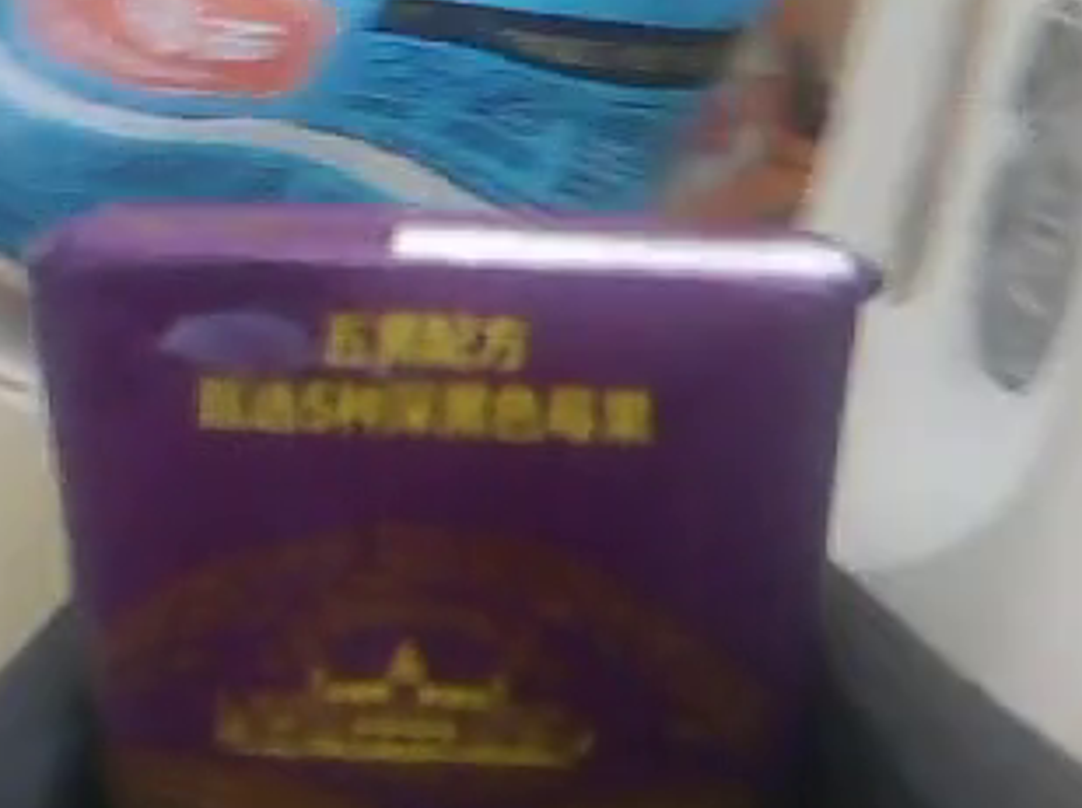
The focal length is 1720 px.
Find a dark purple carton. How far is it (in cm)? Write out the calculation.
Pixel: (439, 641)
Edge pixels: (99, 738), (796, 738)
Size in pixels = 796 - 99 = 697 px
Real size ≈ 4.0 cm
Distance = focal length · real size / size in pixels = 1720 · 4.0 / 697 = 9.9 cm
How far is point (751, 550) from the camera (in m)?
0.096
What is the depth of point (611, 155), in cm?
30.9
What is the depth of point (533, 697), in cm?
9.6
